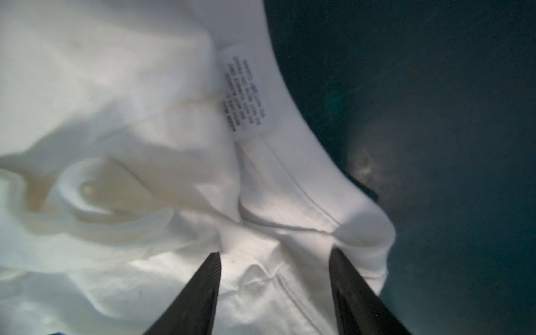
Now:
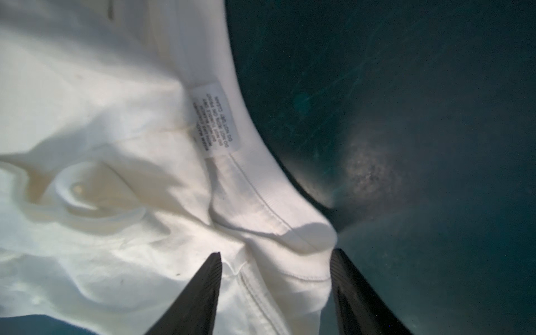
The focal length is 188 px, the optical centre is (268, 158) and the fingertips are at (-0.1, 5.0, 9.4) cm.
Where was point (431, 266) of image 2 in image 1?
[457, 278]
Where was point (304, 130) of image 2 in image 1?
[333, 133]
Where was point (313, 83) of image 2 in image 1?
[347, 79]
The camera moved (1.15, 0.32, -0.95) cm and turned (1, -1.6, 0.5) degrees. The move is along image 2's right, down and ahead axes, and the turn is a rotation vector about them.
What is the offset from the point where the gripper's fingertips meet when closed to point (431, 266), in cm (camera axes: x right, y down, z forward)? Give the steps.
Match in image 1: (457, 278)
Lens distortion: small
Without the rotation = (457, 278) rotated by (-1, 1.6, -0.5) degrees = (471, 285)
Parallax in x = 471 - 431 = 40 px
Pixels from centre = 471 - 268 = 203 px
Depth = (focal length * move right - pixels from centre * move ahead) / parallax = (188 * 1.15 - 203 * (-0.95)) / 40 = (216.2 - (-192.85)) / 40 = 409.05 / 40 = 10.2 cm
Right of the camera ≈ 8.8 cm
Down from the camera ≈ 5.6 cm
Offset = (right, down, depth) - fingertips = (8.8, 5.6, 10.2) - (-0.1, 5.0, 9.4) = (8.9, 0.6, 0.8) cm
Would the fingertips close on that exact spot? no
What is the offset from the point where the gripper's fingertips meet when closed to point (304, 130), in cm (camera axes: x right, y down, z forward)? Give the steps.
Match in image 1: (333, 133)
Lens distortion: small
Without the rotation = (333, 133) rotated by (-1, 1.6, -0.5) degrees = (339, 136)
Parallax in x = 339 - 304 = 35 px
Pixels from centre = 339 - 268 = 71 px
Depth = (focal length * move right - pixels from centre * move ahead) / parallax = (188 * 1.15 - 71 * (-0.95)) / 35 = (216.2 - (-67.45)) / 35 = 283.65 / 35 = 8.1 cm
Right of the camera = (x - centre x) * depth / focal length = (304 - 268) * 8.1 / 188 = 1.6 cm
Down from the camera = (y - centre y) * depth / focal length = (130 - 158) * 8.1 / 188 = -1.2 cm
Offset = (right, down, depth) - fingertips = (1.6, -1.2, 8.1) - (-0.1, 5.0, 9.4) = (1.7, -6.2, -1.3) cm
Would the fingertips close on that exact spot? no
